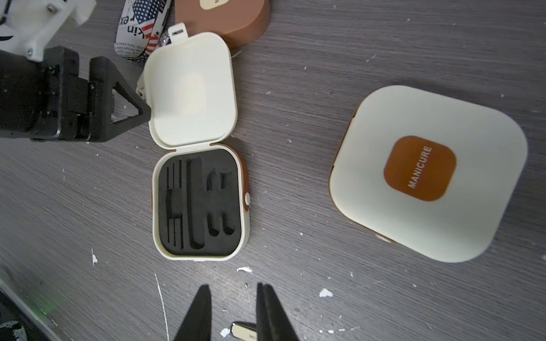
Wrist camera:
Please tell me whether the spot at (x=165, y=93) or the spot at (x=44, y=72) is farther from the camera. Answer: spot at (x=165, y=93)
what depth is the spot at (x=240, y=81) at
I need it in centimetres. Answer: 26.6
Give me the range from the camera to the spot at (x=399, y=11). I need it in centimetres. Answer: 23.1
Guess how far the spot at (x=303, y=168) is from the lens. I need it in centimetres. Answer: 24.3
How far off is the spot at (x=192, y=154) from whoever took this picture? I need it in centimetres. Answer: 25.9
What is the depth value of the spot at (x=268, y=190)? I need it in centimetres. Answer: 25.0
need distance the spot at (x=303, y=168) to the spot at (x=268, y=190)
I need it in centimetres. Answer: 4.0
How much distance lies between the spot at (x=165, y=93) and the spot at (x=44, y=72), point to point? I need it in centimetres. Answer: 10.8
